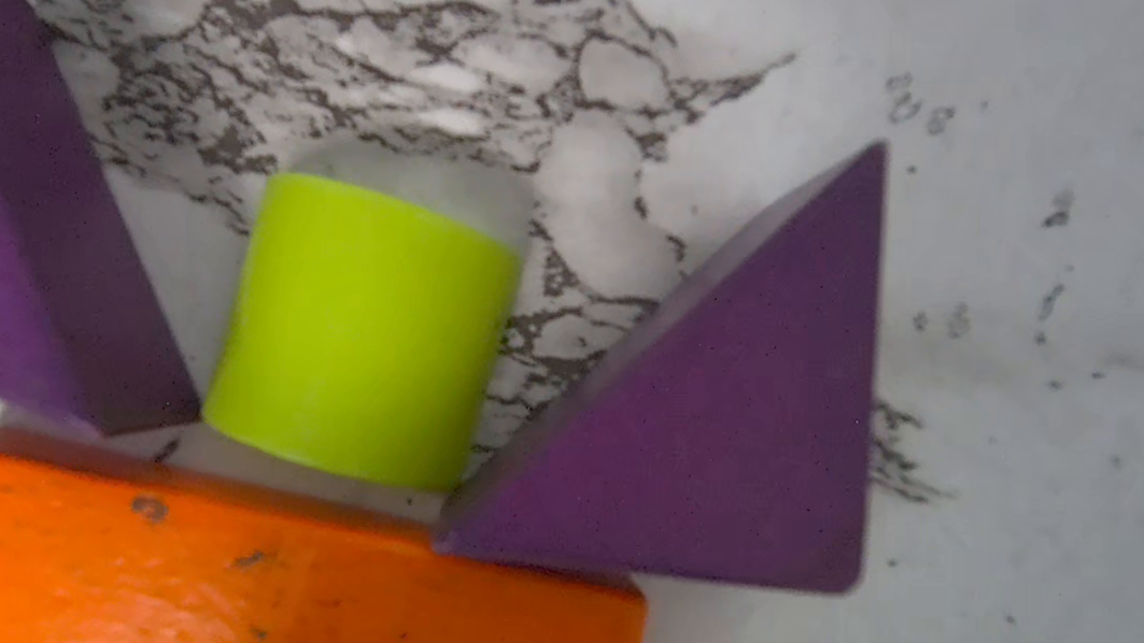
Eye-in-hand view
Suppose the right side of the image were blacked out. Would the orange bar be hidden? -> No
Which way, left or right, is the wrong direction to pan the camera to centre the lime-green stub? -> Right
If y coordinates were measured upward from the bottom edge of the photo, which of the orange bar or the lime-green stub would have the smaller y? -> The orange bar
